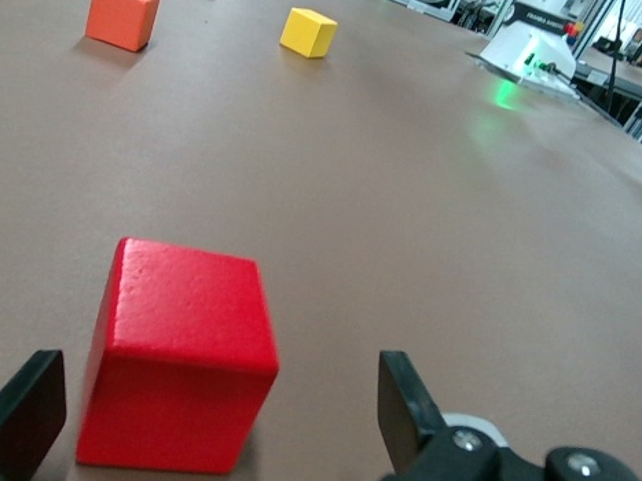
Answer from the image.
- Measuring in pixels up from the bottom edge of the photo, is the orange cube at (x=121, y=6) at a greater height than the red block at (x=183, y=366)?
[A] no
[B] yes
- B
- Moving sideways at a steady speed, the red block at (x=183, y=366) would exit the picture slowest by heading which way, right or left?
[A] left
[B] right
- B
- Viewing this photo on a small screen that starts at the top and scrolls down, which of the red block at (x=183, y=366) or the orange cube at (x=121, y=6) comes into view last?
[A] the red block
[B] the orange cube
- A
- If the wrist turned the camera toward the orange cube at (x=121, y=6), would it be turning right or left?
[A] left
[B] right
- A
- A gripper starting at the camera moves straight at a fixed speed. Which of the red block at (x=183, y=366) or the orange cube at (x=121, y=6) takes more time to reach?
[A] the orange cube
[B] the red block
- A
